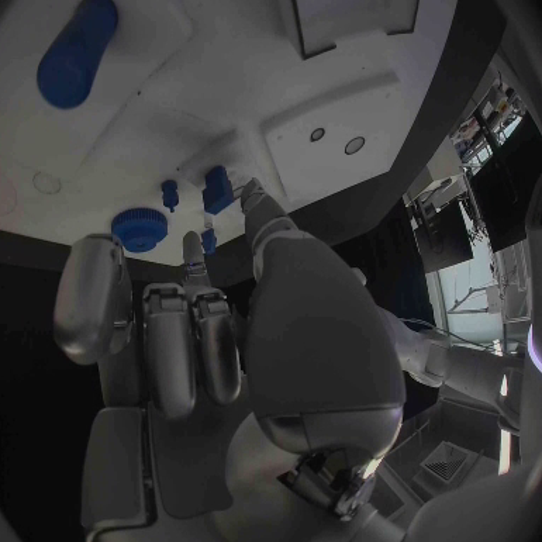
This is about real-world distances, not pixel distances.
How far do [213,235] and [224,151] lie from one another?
124 mm

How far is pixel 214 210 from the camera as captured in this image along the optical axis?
0.14 m

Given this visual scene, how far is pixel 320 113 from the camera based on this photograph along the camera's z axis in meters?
0.12

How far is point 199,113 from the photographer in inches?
3.74

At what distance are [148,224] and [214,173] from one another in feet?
0.26

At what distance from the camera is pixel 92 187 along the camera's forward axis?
0.10m

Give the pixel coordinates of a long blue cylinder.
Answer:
[78, 49]

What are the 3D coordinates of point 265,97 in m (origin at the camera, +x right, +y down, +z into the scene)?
(-0.001, -0.087, 0.101)

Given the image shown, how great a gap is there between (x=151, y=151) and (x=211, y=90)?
0.06 m

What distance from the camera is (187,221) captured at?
201 millimetres

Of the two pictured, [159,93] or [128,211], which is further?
[128,211]

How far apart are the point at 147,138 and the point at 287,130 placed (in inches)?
3.81

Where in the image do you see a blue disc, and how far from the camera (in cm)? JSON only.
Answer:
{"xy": [135, 228], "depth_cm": 14.9}

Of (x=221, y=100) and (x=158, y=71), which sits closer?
(x=158, y=71)

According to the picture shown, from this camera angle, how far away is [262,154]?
148 mm

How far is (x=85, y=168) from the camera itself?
0.08 metres

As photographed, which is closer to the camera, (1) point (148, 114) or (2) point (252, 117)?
(1) point (148, 114)

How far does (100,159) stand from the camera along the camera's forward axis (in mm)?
85

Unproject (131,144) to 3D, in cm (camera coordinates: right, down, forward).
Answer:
(-8.8, -6.6, 9.0)
